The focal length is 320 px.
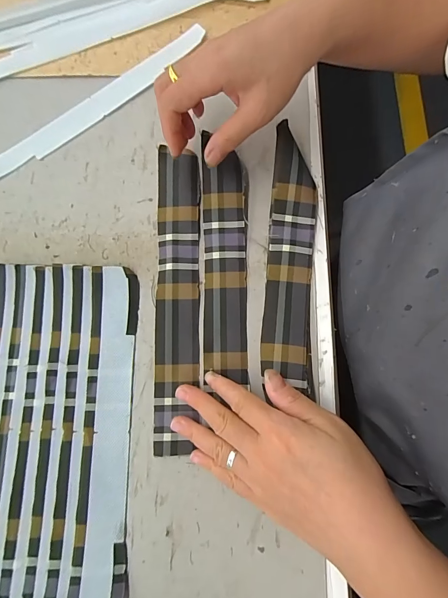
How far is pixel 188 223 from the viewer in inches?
11.15

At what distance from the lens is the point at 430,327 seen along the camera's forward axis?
169mm

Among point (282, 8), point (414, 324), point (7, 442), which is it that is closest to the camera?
point (414, 324)

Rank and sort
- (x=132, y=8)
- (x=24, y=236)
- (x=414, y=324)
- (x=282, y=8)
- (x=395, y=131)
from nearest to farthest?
1. (x=414, y=324)
2. (x=282, y=8)
3. (x=24, y=236)
4. (x=132, y=8)
5. (x=395, y=131)

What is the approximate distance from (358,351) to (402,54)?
9.85 inches

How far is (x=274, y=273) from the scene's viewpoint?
267mm

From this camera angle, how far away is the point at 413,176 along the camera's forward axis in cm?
20.9

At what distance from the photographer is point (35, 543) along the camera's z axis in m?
0.228

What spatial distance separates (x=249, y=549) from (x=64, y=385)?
0.185m

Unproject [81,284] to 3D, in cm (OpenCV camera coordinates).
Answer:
(-11.7, -1.2, 27.2)

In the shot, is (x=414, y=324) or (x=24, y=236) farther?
(x=24, y=236)

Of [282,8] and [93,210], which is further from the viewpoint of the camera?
[93,210]

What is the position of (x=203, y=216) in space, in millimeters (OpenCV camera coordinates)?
(-17, -71, 282)

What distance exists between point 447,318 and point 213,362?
0.163 meters

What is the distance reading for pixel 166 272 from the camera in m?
0.275

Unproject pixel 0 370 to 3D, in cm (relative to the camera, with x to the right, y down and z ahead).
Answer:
(-17.8, 5.8, 26.2)

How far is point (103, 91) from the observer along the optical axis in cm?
32.5

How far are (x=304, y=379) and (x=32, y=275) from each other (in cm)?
23.7

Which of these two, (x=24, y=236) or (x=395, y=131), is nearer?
(x=24, y=236)

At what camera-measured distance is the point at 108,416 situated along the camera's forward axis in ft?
0.815

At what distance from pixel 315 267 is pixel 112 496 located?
0.237 m

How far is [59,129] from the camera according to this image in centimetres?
31.8

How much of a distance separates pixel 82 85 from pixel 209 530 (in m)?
0.411
